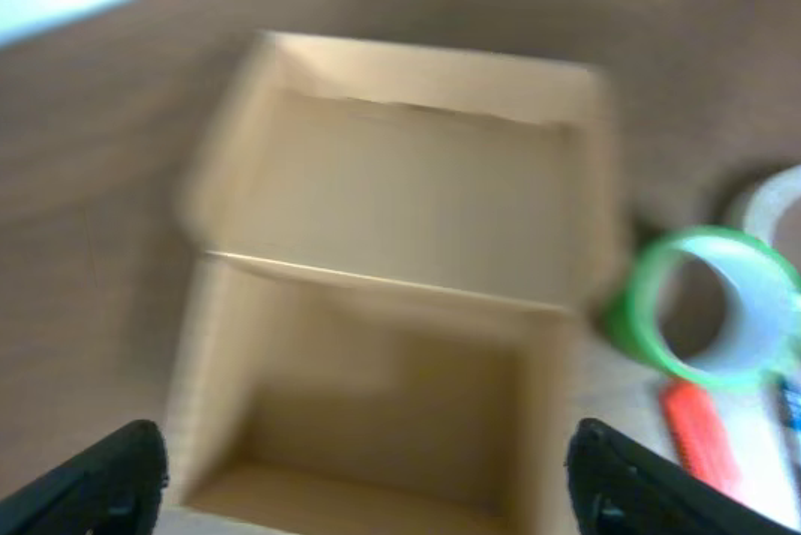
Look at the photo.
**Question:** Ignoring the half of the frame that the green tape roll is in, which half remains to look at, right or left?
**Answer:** left

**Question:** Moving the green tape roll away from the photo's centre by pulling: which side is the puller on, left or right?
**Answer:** right

